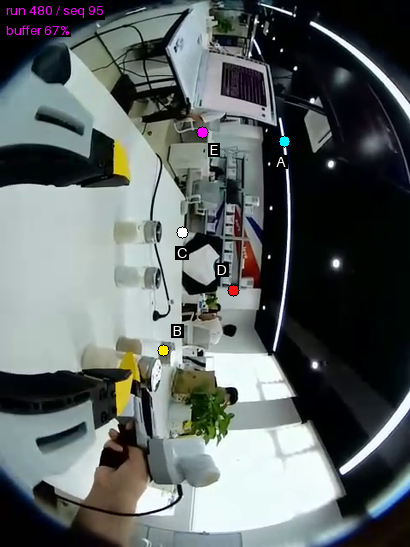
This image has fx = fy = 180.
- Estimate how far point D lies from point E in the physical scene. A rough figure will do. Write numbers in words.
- four hundred fifteen centimetres
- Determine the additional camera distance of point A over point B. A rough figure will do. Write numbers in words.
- two hundred sixty-eight centimetres
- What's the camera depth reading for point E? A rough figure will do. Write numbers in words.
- two hundred fifty-nine centimetres
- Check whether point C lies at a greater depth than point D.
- no
